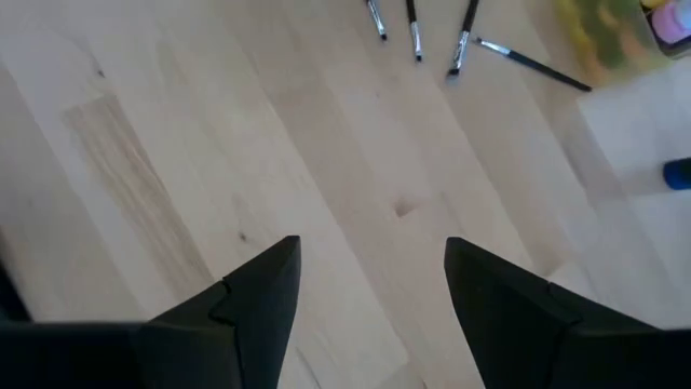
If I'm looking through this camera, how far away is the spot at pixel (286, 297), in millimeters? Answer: 89 mm.
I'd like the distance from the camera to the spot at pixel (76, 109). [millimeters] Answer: 228 mm.
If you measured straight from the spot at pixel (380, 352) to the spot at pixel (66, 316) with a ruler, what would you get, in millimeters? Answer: 205 mm.
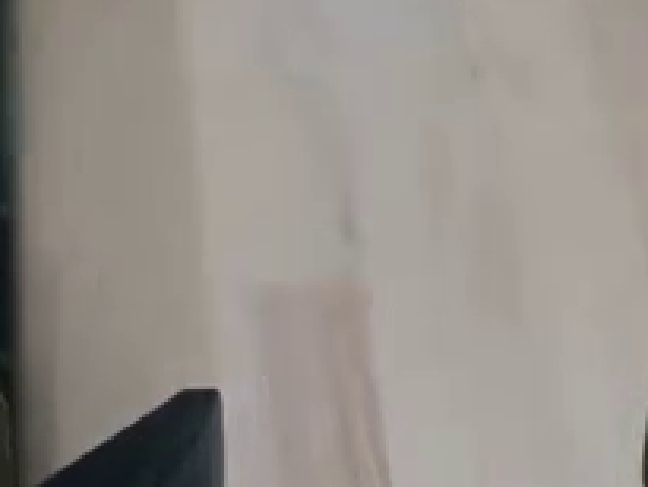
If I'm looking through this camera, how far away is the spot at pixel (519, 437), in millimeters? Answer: 295 mm.
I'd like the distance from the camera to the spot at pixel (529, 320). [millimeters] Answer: 310 mm.
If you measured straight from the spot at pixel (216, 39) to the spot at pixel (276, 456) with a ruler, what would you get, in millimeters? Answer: 137 mm.
